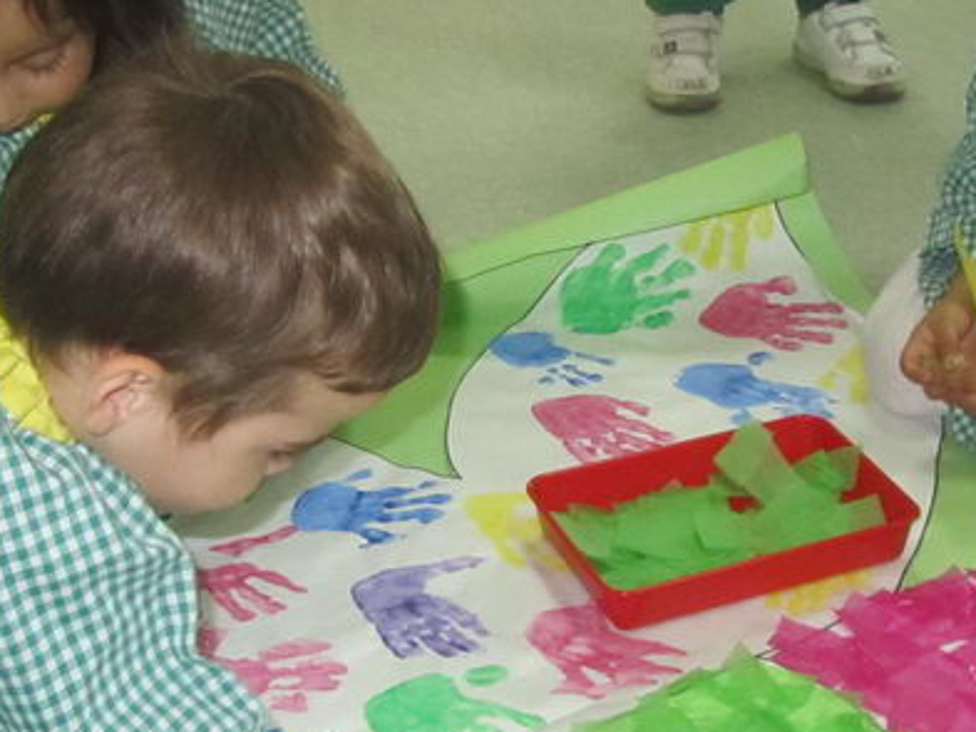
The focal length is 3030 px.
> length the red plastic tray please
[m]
0.25 meters
